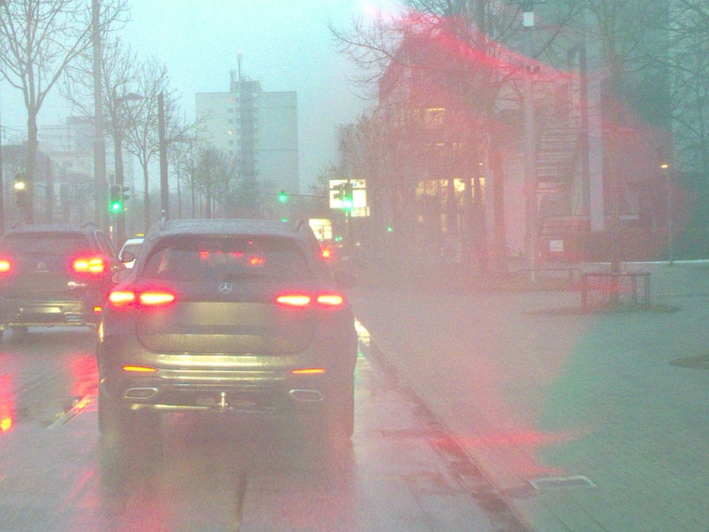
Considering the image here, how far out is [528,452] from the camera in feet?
42.8

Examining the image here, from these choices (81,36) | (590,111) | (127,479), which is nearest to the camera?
(127,479)

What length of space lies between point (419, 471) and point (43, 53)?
3399cm

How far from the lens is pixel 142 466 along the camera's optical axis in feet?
42.0

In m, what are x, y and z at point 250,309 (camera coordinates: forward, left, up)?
(12.92, 0.70, -0.29)

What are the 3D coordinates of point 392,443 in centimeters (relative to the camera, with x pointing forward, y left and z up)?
(1293, -26, -119)

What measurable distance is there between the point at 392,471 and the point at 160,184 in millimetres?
2474

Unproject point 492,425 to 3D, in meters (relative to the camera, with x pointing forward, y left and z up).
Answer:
(14.82, -1.06, -1.23)

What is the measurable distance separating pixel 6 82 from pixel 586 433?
25.8 m

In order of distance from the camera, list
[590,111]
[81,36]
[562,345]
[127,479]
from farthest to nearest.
[590,111], [81,36], [562,345], [127,479]

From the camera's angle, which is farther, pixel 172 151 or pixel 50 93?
pixel 50 93

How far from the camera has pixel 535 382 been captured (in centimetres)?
1833

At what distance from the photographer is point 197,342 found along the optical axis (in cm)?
1288

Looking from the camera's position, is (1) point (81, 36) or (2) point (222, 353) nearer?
(2) point (222, 353)

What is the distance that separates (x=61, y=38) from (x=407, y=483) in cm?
3408

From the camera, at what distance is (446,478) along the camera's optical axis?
42.0 feet

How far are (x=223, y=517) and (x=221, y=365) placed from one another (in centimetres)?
101

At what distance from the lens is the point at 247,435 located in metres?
12.9

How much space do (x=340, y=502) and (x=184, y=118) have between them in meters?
2.76

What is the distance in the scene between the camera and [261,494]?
42.0ft

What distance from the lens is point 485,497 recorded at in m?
12.8

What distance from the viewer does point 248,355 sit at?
12884 mm

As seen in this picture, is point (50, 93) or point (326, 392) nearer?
point (326, 392)
